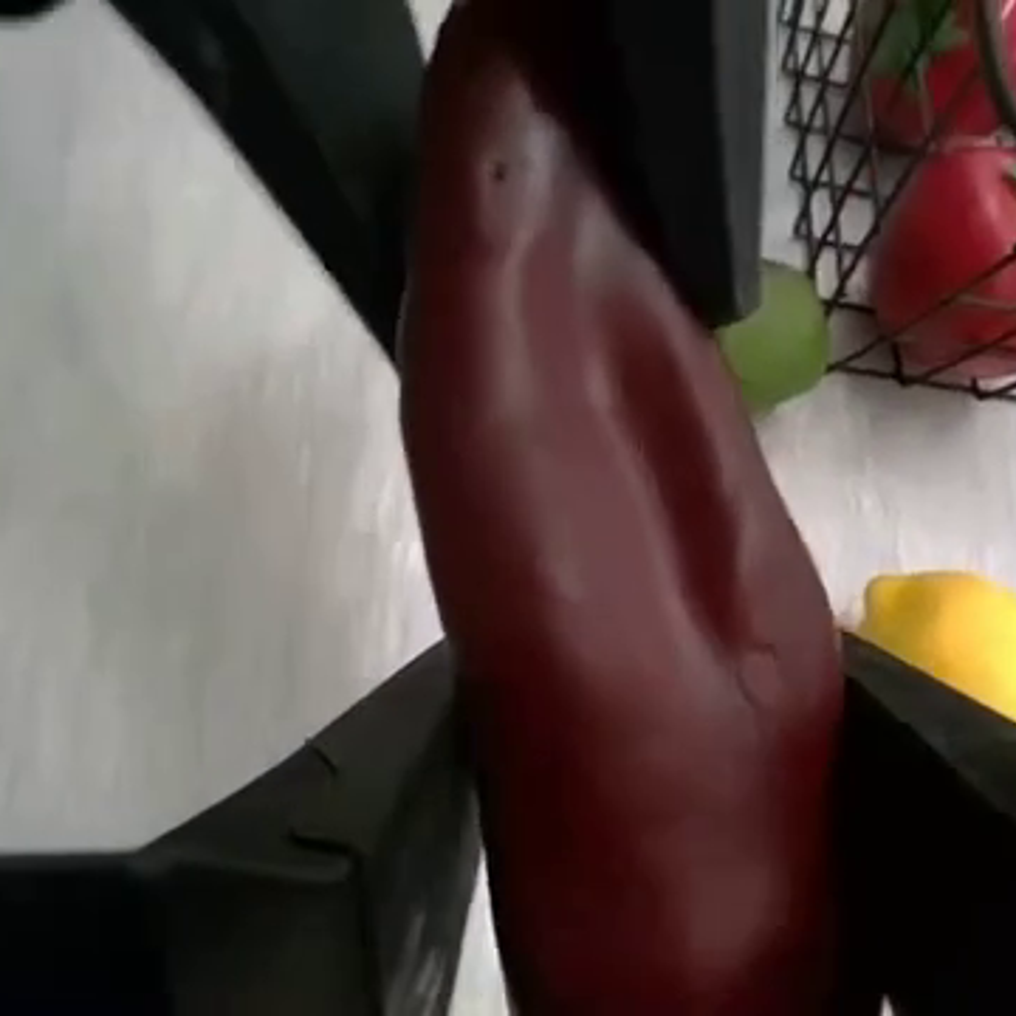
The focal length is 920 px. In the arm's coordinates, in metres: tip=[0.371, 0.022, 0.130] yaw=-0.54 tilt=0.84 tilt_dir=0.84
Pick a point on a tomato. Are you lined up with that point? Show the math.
Tomato: pixel (918, 94)
Spot straight below the gripper: (651, 669)
Offset right in the image: about 0.126 m
Offset up in the image: about 0.227 m
Image right, in the arm's axes = (cos(yaw), sin(yaw)) = (cos(-0.54), sin(-0.54)) = (0.858, -0.514)
Image up, in the arm's axes = (-sin(yaw), cos(yaw)) = (0.514, 0.858)
Move = offset right * image right + offset up * image up = 0.126 * (0.858, -0.514) + 0.227 * (0.514, 0.858) = (0.225, 0.130) m
Goal = tip + move = (0.371, 0.022) + (0.225, 0.130) = (0.596, 0.152) m
Length of the move = sqrt(0.225^2 + 0.130^2) = 0.260 m
Lined up (within 0.02 m)? 0.260 >= 0.02, so no
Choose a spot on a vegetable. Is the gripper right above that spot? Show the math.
Vegetable: pixel (636, 608)
Spot straight below the gripper: (651, 669)
Offset right in the image: about -0.009 m
Offset up in the image: about -0.002 m
Image right, in the arm's axes = (cos(yaw), sin(yaw)) = (cos(-0.54), sin(-0.54)) = (0.858, -0.514)
Image up, in the arm's axes = (-sin(yaw), cos(yaw)) = (0.514, 0.858)
Move = offset right * image right + offset up * image up = -0.009 * (0.858, -0.514) + (-0.002) * (0.514, 0.858) = (-0.009, 0.003) m
Goal = tip + move = (0.371, 0.022) + (-0.009, 0.003) = (0.362, 0.025) m
Length of the move = sqrt((-0.009)^2 + 0.003^2) = 0.009 m
Lined up (within 0.02 m)? 0.009 < 0.02, so yes
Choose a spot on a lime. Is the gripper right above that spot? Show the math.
Lime: pixel (771, 342)
Spot straight below the gripper: (651, 669)
Offset right in the image: about 0.068 m
Offset up in the image: about 0.124 m
Image right, in the arm's axes = (cos(yaw), sin(yaw)) = (cos(-0.54), sin(-0.54)) = (0.858, -0.514)
Image up, in the arm's axes = (-sin(yaw), cos(yaw)) = (0.514, 0.858)
Move = offset right * image right + offset up * image up = 0.068 * (0.858, -0.514) + 0.124 * (0.514, 0.858) = (0.122, 0.071) m
Goal = tip + move = (0.371, 0.022) + (0.122, 0.071) = (0.493, 0.093) m
Length of the move = sqrt(0.122^2 + 0.071^2) = 0.141 m
Lined up (within 0.02 m)? 0.141 >= 0.02, so no
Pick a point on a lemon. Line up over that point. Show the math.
Lemon: pixel (960, 625)
Spot straight below the gripper: (651, 669)
Offset right in the image: about 0.110 m
Offset up in the image: about 0.045 m
Image right, in the arm's axes = (cos(yaw), sin(yaw)) = (cos(-0.54), sin(-0.54)) = (0.858, -0.514)
Image up, in the arm's axes = (-sin(yaw), cos(yaw)) = (0.514, 0.858)
Move = offset right * image right + offset up * image up = 0.110 * (0.858, -0.514) + 0.045 * (0.514, 0.858) = (0.118, -0.018) m
Goal = tip + move = (0.371, 0.022) + (0.118, -0.018) = (0.489, 0.004) m
Length of the move = sqrt(0.118^2 + (-0.018)^2) = 0.119 m
Lined up before moving (within 0.02 m)? 0.119 >= 0.02, so no
